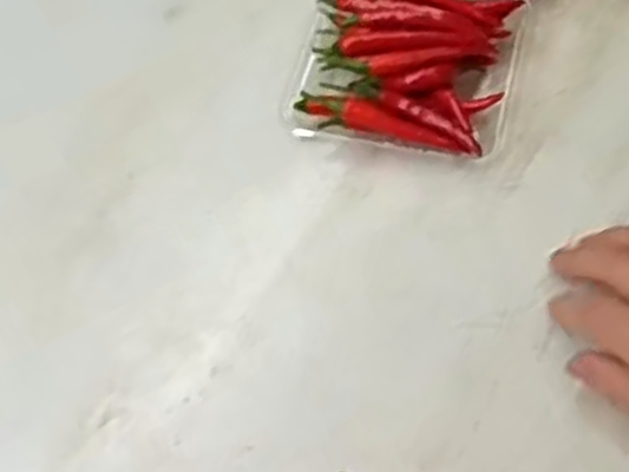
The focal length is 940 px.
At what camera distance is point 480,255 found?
500mm

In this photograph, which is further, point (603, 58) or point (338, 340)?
point (603, 58)

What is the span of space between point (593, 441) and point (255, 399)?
0.166 meters

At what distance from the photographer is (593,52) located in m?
0.542

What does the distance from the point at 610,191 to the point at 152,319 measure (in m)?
0.257

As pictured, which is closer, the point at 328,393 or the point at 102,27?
the point at 328,393

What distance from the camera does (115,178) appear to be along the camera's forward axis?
0.544m

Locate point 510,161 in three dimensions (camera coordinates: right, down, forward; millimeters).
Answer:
(110, -42, 517)

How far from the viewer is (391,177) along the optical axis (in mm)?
516

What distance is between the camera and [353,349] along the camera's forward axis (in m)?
0.485

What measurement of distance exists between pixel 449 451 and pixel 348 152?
0.168 metres

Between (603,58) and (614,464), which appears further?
(603,58)

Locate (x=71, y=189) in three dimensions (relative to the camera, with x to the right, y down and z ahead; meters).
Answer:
(-0.134, -0.027, 0.545)

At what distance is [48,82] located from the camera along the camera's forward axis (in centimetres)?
59.5

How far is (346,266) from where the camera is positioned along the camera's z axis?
502 millimetres

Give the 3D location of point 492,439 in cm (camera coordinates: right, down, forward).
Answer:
(8.7, 9.8, 46.0)

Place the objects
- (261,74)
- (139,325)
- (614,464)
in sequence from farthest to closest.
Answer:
(261,74) → (139,325) → (614,464)

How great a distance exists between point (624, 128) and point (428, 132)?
0.115 m

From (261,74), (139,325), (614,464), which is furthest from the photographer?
(261,74)

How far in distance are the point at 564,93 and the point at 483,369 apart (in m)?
0.171

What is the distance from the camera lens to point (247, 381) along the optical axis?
0.484 metres

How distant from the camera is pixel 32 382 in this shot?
49.3 centimetres

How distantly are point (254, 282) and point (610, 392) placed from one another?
0.188 meters
